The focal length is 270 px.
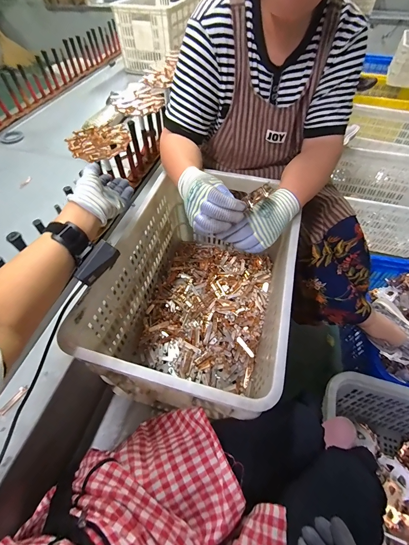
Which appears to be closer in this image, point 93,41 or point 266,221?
point 266,221

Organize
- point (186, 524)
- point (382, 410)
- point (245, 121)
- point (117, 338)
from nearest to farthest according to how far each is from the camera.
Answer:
point (186, 524) → point (117, 338) → point (245, 121) → point (382, 410)

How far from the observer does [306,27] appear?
1.854ft

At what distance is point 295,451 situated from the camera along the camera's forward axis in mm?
436

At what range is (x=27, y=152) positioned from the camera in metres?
0.94

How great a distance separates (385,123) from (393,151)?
23.90 inches

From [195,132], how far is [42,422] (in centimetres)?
69.9

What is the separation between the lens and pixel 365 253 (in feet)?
2.55

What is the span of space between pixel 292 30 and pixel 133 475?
35.22 inches

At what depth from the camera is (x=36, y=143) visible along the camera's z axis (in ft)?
3.17

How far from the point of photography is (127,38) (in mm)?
1258

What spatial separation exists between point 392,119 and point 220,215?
241.7cm

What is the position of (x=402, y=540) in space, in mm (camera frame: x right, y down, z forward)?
(606, 822, 814)

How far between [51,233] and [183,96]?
1.570 feet

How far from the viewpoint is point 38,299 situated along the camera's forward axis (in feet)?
1.11

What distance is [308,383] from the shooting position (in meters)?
1.33

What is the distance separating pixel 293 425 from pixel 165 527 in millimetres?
246

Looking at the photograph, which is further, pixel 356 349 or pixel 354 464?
pixel 356 349

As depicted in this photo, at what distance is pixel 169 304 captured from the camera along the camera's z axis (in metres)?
0.73

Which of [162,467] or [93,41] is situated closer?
[162,467]

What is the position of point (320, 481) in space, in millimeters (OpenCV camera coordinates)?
(182, 328, 417)

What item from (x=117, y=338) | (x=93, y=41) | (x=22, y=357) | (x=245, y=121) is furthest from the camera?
(x=93, y=41)

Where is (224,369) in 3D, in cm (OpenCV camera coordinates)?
(4.8, 23.5, 64.2)
